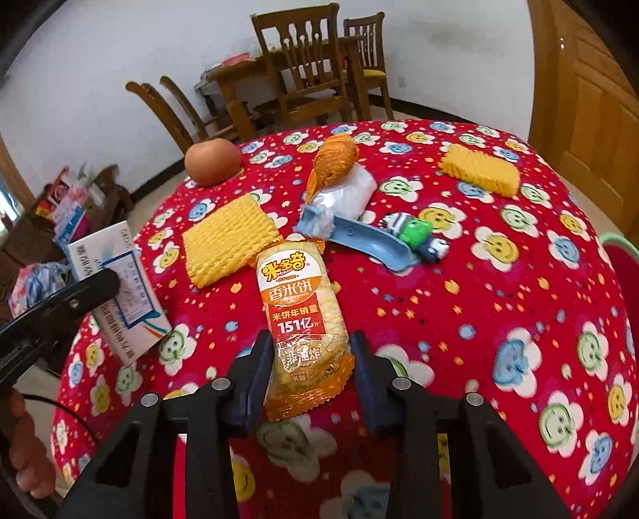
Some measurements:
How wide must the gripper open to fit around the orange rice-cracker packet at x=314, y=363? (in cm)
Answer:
3.5
